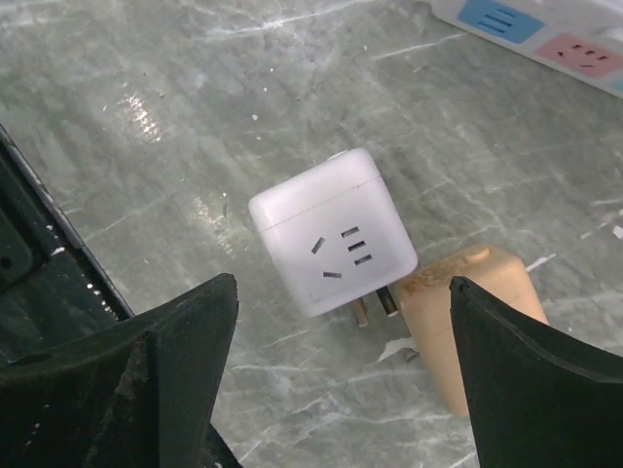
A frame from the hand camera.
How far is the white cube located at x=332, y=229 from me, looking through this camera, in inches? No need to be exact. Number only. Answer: 7
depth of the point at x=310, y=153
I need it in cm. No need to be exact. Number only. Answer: 23
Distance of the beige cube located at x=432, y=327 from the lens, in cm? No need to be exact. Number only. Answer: 17
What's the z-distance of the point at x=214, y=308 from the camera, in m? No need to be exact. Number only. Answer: 0.13
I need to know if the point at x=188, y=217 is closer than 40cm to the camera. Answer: Yes.
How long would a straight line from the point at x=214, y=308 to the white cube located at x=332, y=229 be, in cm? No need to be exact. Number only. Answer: 6
